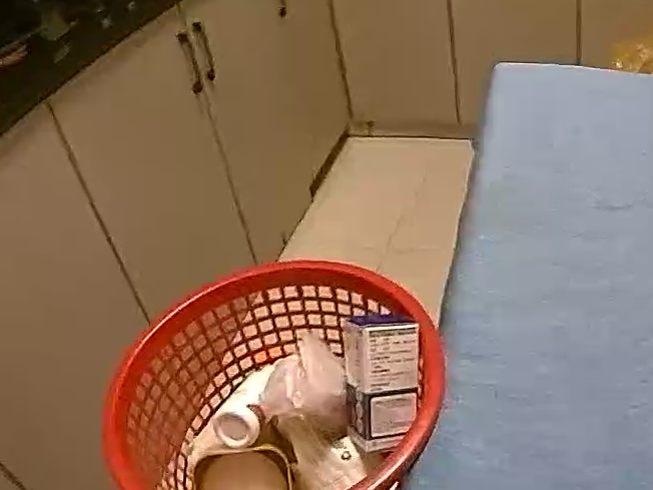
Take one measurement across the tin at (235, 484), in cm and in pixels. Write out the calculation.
Actual size ≈ 6.5 cm
Edges: (195, 487), (291, 480)
Size in the image = √((291 − 195)² + (487 − 480)²) = 96 px
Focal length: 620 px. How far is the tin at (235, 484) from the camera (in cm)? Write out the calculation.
Depth = focal length × actual size / size in the image = 620 × 6.5 / 96 = 42.0 cm
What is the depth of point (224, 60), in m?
1.186
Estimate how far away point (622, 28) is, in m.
1.418
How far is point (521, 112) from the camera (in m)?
0.541
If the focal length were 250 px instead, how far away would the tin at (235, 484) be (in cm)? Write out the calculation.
Depth = focal length × actual size / size in the image = 250 × 6.5 / 96 = 16.9 cm
